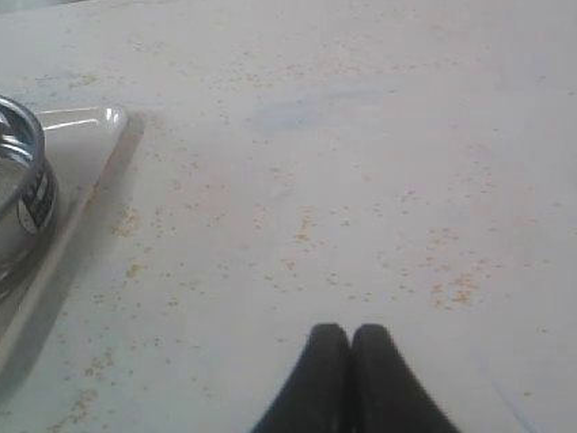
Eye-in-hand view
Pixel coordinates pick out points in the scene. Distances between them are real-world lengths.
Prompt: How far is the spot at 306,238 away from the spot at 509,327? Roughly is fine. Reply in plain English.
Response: 120 mm or so.

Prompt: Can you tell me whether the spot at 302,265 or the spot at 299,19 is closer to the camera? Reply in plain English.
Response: The spot at 302,265 is closer.

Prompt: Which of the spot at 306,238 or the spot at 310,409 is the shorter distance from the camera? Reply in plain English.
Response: The spot at 310,409 is the nearer one.

